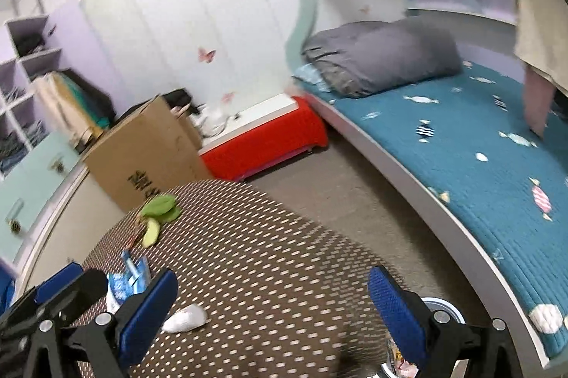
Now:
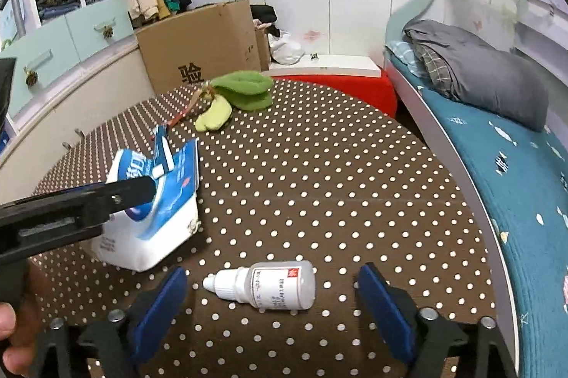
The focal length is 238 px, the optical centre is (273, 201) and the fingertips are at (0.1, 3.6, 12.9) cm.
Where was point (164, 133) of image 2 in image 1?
[128, 255]
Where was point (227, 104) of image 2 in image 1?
[155, 224]
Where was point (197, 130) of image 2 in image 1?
[145, 246]
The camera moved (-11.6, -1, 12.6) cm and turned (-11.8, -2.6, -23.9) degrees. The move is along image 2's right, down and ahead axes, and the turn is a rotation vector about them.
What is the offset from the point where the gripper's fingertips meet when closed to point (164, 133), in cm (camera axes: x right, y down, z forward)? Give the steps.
Same point in image 1: (128, 255)
Lens distortion: too large to triangulate
Depth by eye: about 22.8 cm
Right of the camera: about -11.6 cm
Down from the camera: about -7.3 cm
From the fingertips = (right, down, depth) - fingertips = (-11.6, -7.3, 22.8) - (0.1, 3.6, 12.9) = (-11.7, -10.9, 9.9) cm
Would the fingertips close on that exact spot? no
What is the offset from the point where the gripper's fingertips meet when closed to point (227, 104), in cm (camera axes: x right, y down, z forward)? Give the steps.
Same point in image 1: (155, 224)
Lens distortion: too large to triangulate
Depth by eye: about 24.0 cm
Right of the camera: about -5.0 cm
Down from the camera: about -10.6 cm
From the fingertips = (right, down, depth) - fingertips = (-5.0, -10.6, 24.0) - (0.1, 3.6, 12.9) = (-5.1, -14.2, 11.1) cm
Would the fingertips close on that exact spot? no
